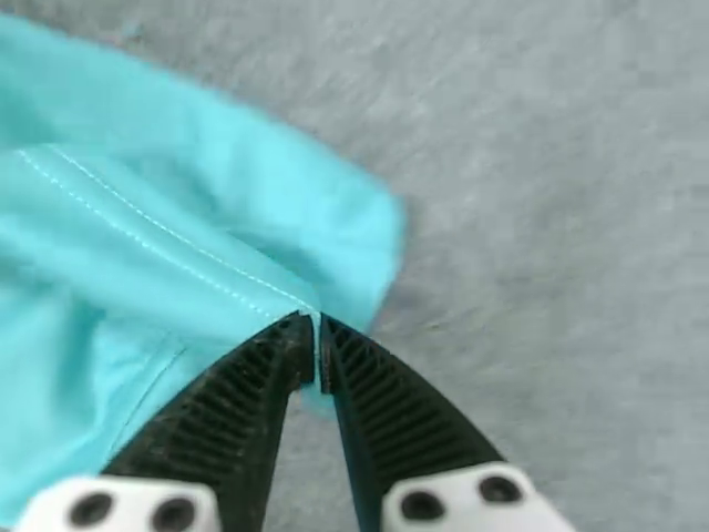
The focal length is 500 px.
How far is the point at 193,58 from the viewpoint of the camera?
166mm

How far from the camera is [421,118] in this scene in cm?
18.8

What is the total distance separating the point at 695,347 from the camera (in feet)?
0.775

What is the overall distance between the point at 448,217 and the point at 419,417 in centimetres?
11.4

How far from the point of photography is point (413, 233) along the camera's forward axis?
194 mm

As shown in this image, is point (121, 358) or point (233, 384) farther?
point (121, 358)

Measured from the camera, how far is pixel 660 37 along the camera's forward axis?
0.686 feet

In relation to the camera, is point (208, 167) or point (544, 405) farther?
point (544, 405)

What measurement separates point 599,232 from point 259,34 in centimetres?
15.7

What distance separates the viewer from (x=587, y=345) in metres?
0.220

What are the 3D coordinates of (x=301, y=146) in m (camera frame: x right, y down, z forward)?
(-0.016, -0.039, 0.175)

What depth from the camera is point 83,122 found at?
0.515 feet

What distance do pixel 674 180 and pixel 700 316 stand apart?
0.218 feet

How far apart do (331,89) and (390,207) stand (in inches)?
1.84

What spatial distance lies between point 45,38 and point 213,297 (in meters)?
0.095

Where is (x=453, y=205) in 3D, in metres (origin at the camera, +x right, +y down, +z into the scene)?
(0.041, -0.021, 0.196)

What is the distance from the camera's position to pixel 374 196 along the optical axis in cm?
17.9

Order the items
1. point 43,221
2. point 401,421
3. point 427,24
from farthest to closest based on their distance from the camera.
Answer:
1. point 427,24
2. point 43,221
3. point 401,421

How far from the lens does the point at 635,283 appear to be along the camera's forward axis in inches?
8.76

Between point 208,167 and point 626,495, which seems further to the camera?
point 626,495

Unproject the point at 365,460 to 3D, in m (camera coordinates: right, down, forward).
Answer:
(0.003, 0.034, 0.086)

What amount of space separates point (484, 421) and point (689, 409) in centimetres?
11.0

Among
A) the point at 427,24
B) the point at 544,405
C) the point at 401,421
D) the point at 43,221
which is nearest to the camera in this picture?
the point at 401,421
